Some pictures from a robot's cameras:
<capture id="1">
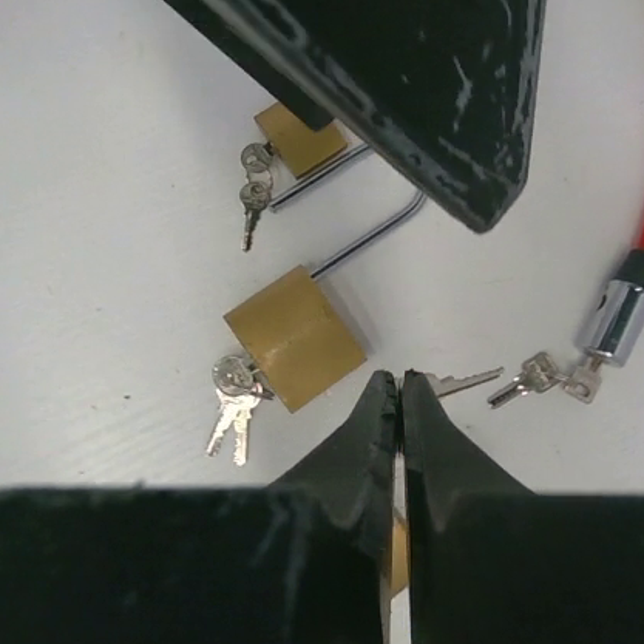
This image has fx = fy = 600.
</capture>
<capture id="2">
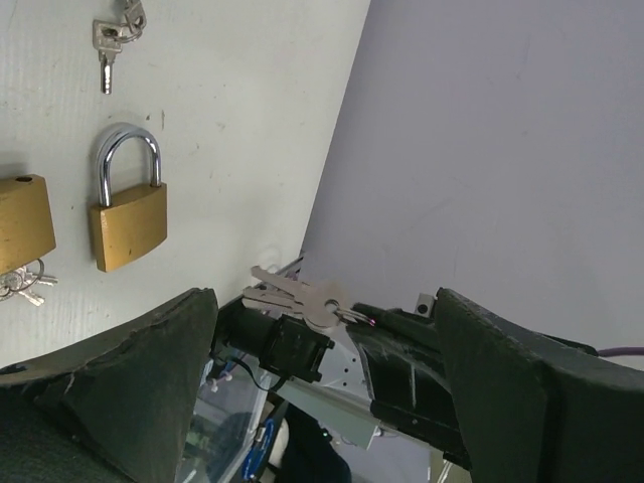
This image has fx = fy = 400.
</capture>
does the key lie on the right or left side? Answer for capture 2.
left
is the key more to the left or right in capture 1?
right
